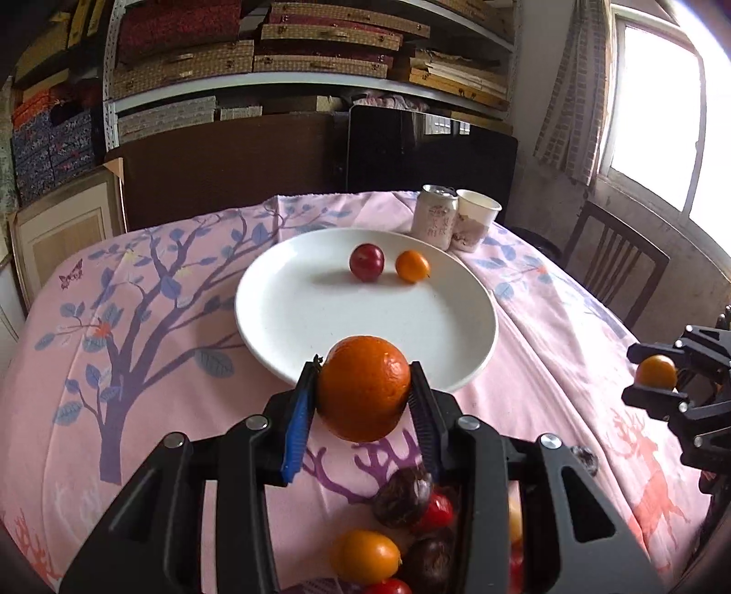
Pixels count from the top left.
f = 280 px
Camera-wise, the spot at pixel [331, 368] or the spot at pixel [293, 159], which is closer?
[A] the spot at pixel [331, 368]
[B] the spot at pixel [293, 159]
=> A
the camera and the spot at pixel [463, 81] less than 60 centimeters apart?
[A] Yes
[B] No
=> B
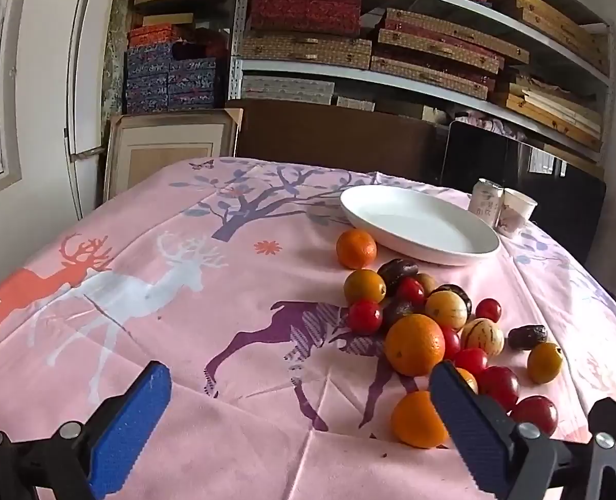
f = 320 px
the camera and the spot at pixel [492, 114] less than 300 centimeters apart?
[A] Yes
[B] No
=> A
